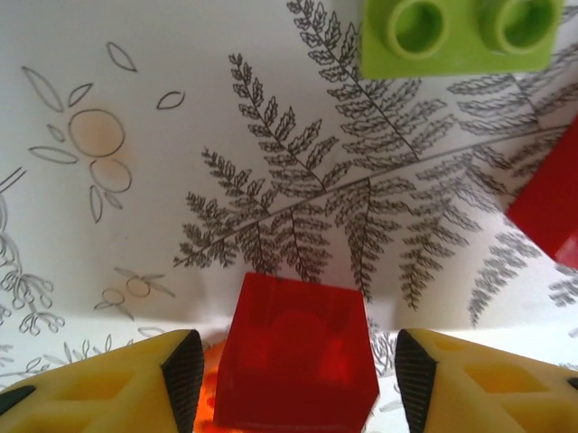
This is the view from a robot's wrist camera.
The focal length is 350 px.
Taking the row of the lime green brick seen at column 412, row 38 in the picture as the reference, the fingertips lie below it.
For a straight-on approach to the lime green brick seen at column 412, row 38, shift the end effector 2 centimeters to the right and 7 centimeters up.
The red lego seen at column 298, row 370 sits 2 centimeters from the gripper's fingertips.
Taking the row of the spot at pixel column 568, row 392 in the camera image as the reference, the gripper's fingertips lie above it.
